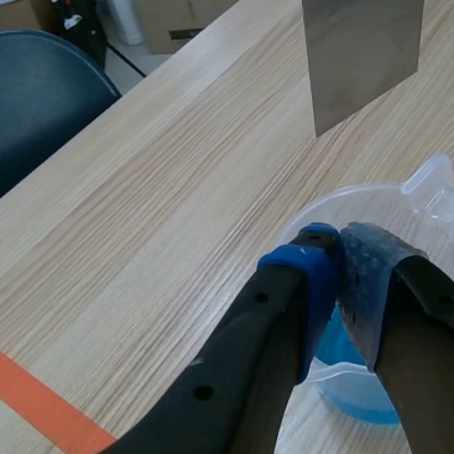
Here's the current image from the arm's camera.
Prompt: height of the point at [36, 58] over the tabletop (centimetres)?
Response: Approximately 4.4 centimeters.

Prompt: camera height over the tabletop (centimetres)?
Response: Approximately 24.6 centimeters.

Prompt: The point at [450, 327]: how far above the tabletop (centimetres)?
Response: Approximately 17.4 centimeters.

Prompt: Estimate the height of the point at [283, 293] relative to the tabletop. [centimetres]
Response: Approximately 17.4 centimeters.

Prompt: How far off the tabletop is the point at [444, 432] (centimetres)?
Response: Approximately 16.2 centimeters.

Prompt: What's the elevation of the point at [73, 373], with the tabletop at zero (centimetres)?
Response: Approximately 0.0 centimeters.

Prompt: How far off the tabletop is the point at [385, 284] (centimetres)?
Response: Approximately 16.3 centimeters.

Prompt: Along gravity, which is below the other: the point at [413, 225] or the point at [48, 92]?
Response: The point at [48, 92].

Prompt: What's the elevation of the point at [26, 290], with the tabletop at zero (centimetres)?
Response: Approximately 0.0 centimeters.

